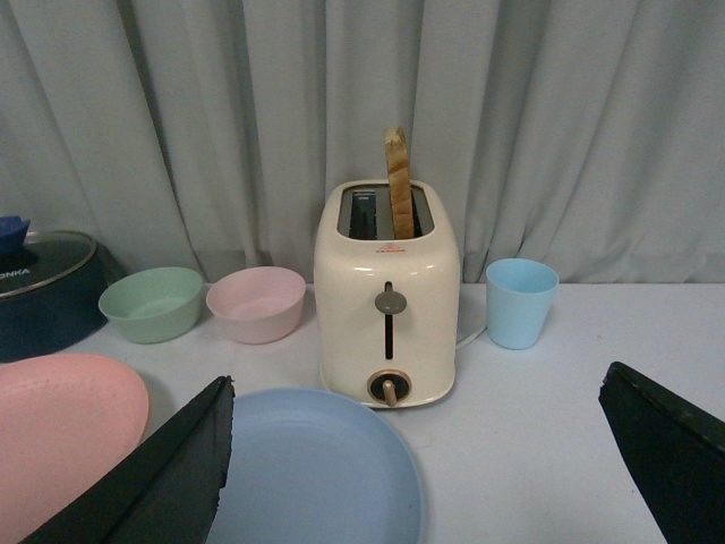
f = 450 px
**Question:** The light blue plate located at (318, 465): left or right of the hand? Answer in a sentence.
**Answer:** With respect to the fingers, the light blue plate located at (318, 465) is located on the left.

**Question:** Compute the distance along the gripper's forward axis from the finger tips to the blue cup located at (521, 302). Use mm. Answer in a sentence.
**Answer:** The axial distance from the jaws to the blue cup located at (521, 302) is 315 millimetres.

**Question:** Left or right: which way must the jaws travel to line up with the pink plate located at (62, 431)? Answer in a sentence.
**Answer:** Aligning the TCP with the pink plate located at (62, 431) requires a shift to the left.

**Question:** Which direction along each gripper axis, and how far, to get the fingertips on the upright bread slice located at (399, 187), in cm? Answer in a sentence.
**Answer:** Measured from the fingertips in the gripper frame, the upright bread slice located at (399, 187) lies 2.4 centimetres to the right, 6.7 centimetres down and 32.7 centimetres forward.

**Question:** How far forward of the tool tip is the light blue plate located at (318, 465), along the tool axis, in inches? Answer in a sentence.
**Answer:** Counting only the direction the gripper points, the light blue plate located at (318, 465) is ahead of the jaw tips by 6.8 inches.

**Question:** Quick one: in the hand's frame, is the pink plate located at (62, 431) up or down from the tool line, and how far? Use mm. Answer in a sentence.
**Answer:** The gripper's vertical error to the pink plate located at (62, 431), expressed in its own frame, is 263 millimetres down.

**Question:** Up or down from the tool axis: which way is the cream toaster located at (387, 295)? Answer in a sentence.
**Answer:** To aim directly at the cream toaster located at (387, 295), the end effector must shift, in its own frame, down.

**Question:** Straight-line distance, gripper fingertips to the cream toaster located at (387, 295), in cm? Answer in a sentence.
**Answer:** The Euclidean distance from the gripper fingertips to the cream toaster located at (387, 295) is 25.1 centimetres.

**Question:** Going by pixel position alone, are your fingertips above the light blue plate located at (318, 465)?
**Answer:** Yes.

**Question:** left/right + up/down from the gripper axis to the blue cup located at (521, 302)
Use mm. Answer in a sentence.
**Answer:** To center the blue cup located at (521, 302) on the tool axis, the gripper moves 154 millimetres to the right and 185 millimetres down.

